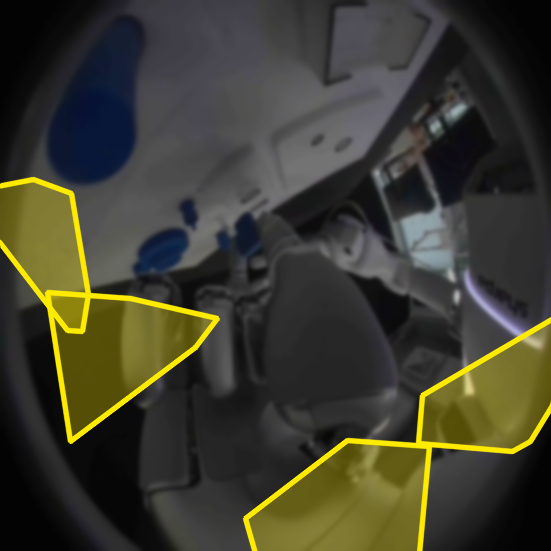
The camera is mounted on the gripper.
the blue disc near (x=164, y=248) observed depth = 13.9 cm
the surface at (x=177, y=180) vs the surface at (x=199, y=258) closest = The surface at (x=177, y=180)
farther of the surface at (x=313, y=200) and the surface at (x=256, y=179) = The surface at (x=313, y=200)
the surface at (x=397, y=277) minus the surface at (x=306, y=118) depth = 31.6 cm
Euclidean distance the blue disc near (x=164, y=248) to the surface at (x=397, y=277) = 60.0 cm
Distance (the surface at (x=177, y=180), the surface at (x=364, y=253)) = 41.2 cm
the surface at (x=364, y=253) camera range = 36.1 cm
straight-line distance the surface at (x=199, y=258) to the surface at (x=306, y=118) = 26.5 cm
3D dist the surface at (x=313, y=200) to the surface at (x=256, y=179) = 27.5 cm
